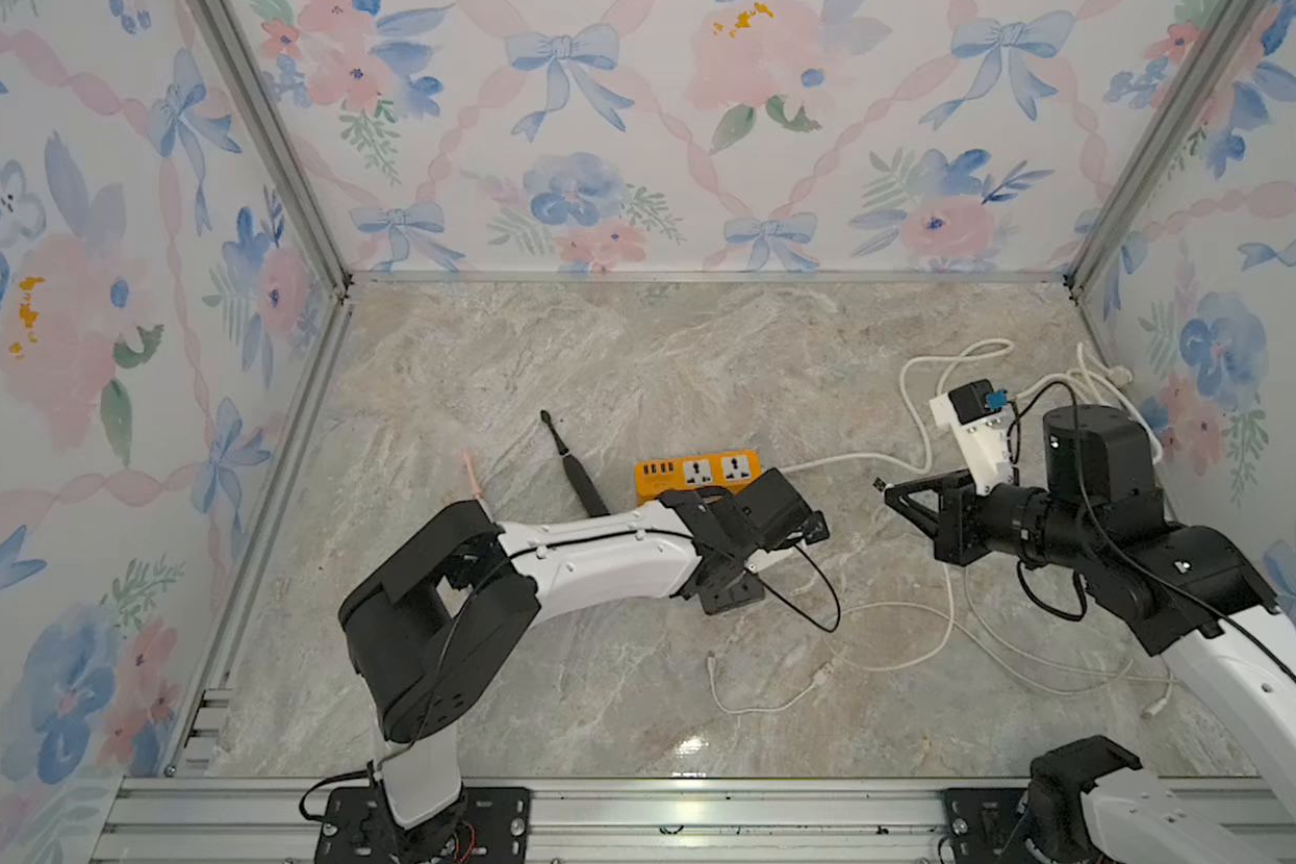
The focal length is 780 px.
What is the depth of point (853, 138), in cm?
107.5
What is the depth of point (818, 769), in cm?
79.8
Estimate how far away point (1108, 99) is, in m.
1.027
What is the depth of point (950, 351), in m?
1.144
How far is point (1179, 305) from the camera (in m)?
1.040
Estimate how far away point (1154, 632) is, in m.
0.513
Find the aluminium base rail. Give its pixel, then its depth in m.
(918, 860), 0.742 m
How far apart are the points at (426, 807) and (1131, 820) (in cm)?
55.4
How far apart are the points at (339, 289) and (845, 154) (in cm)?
81.4
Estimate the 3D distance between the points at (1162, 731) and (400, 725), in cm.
78.9
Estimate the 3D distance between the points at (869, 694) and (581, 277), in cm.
74.0
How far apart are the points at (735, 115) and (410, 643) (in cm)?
80.0
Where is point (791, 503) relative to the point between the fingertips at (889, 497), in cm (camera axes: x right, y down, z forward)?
-9.8, 0.0, -3.3
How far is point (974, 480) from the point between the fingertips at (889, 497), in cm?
10.6
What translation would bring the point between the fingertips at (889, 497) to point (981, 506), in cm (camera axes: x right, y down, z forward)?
4.9, -0.9, -9.4
